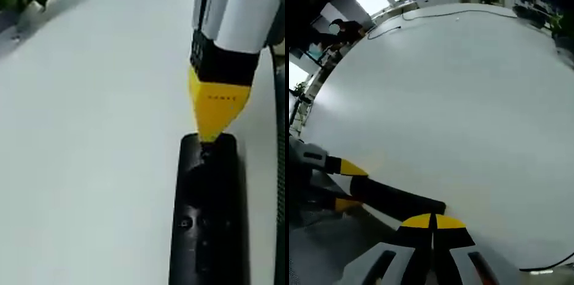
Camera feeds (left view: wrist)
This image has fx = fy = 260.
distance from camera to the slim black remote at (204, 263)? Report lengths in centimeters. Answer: 10.4 centimeters
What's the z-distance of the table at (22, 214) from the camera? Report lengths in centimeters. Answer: 17.5 centimeters
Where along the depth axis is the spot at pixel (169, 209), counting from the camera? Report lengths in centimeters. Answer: 15.0 centimeters
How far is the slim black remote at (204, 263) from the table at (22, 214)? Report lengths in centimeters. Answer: 13.8 centimeters
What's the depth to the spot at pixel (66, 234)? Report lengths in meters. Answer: 0.155 meters
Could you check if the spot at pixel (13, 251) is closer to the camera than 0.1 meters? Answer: no
